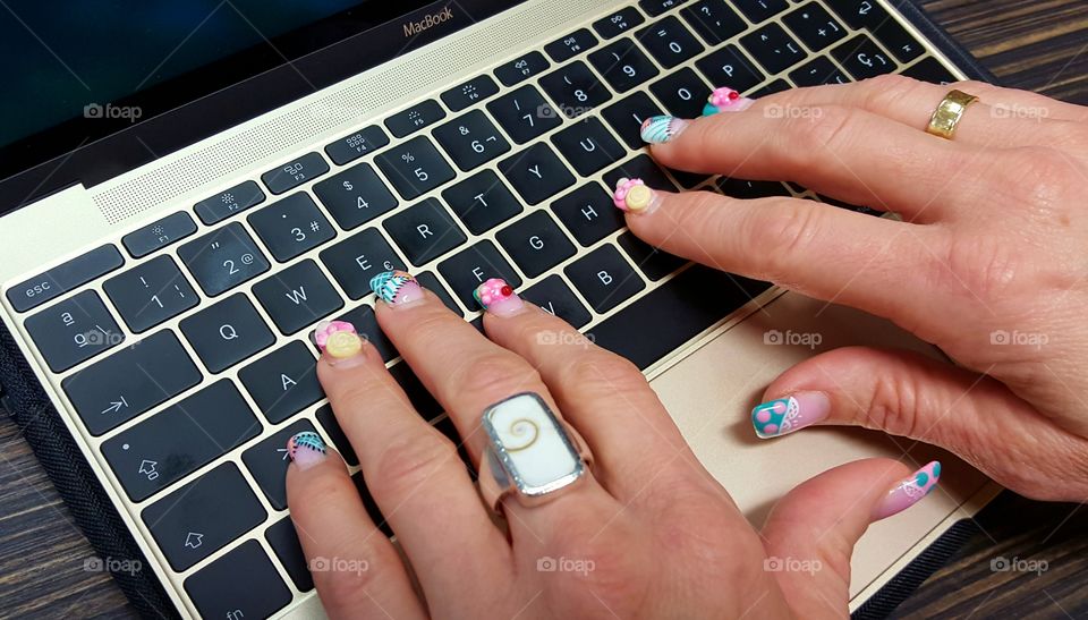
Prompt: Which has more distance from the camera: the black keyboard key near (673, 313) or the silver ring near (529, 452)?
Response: black keyboard key

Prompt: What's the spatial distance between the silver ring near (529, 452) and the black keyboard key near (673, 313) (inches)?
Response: 3.1

